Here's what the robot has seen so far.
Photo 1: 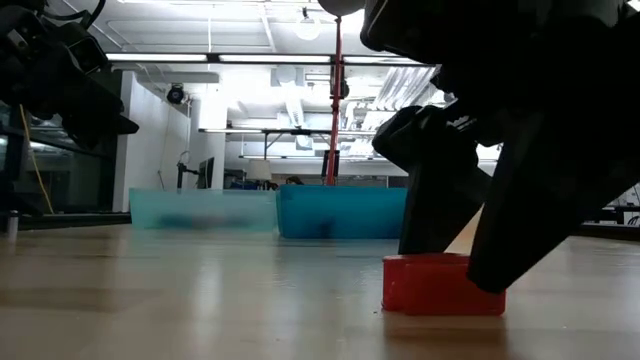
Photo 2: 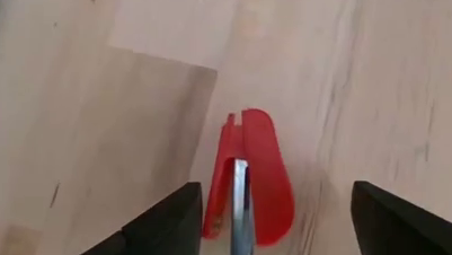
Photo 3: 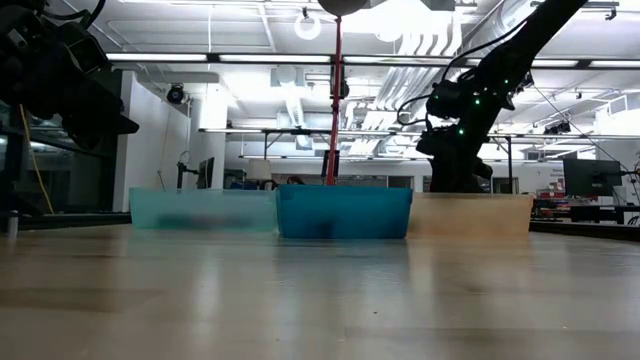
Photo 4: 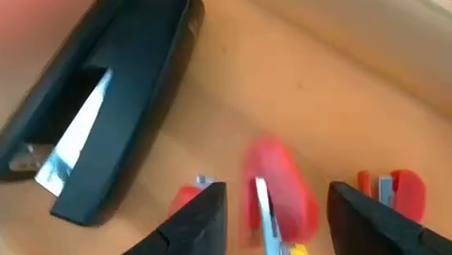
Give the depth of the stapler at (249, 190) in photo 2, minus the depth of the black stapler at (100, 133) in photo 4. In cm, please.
-5.0 cm
